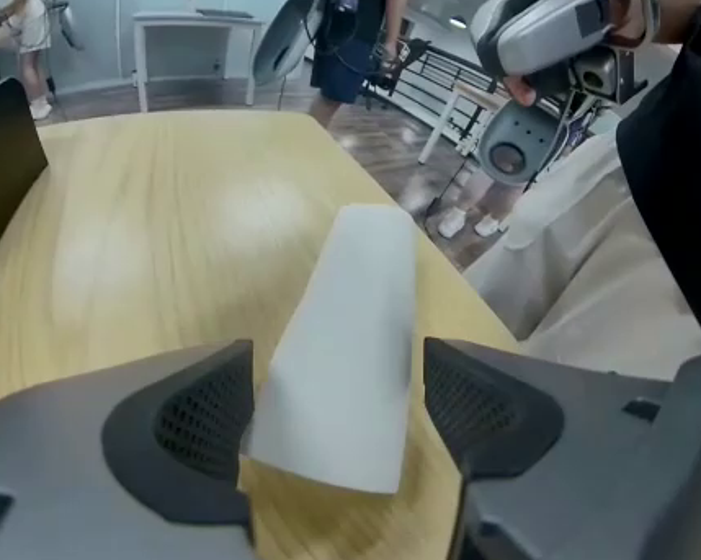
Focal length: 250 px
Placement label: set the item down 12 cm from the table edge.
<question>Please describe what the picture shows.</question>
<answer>Two dark gripper jaws are positioned on either side of a plain white tapered object on a light wood-grain tabletop, with people and handheld grey devices visible in a room beyond.</answer>
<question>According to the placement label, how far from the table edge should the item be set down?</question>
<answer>The label states that the item should be set down 12 cm from the table edge.</answer>
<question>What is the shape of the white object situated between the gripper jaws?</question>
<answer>Elongated, tapering towards one end</answer>
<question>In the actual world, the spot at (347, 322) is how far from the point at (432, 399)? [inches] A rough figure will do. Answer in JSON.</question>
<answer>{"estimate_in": 2}</answer>
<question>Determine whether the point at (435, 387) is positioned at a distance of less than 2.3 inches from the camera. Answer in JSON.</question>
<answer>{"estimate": false}</answer>
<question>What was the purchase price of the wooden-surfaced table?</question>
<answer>The price of the table cannot be determined from the photo.</answer>
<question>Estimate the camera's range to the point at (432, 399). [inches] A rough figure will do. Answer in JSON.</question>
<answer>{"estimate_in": 4}</answer>
